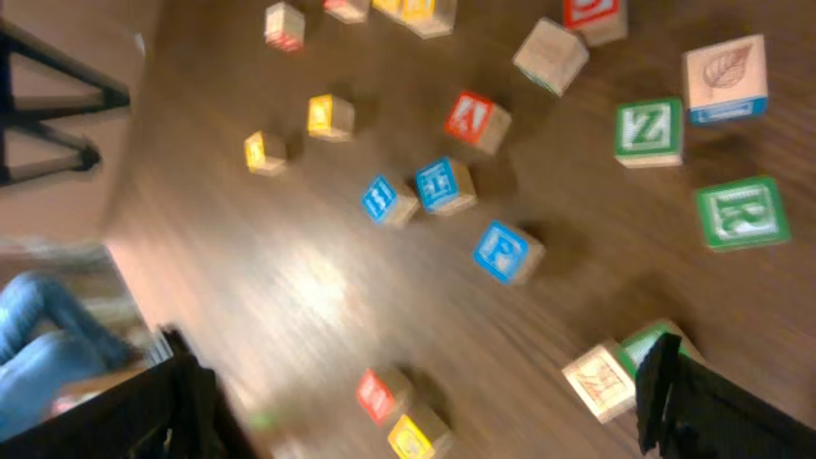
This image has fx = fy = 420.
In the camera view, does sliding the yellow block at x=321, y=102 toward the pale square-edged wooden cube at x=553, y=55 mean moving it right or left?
right
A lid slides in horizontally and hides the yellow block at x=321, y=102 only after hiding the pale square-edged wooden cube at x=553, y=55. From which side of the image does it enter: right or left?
right
